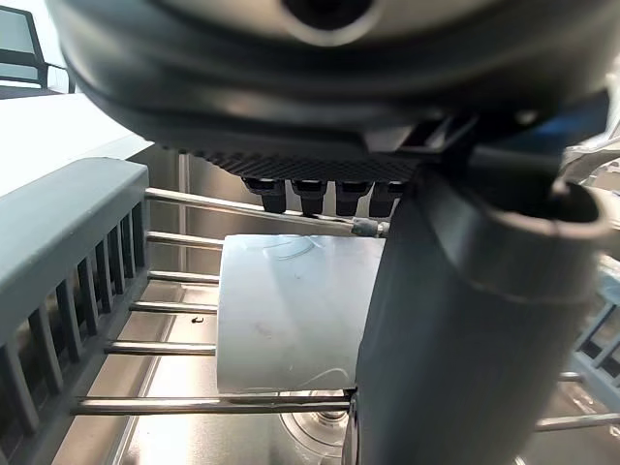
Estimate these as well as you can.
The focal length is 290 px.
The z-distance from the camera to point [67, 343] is 5 inches.
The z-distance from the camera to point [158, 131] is 2 inches.
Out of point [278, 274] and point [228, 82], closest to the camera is point [228, 82].
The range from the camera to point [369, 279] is 5 inches.
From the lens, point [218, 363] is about 4 inches away.
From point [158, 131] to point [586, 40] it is 3 inches.
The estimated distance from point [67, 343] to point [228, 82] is 5 inches.
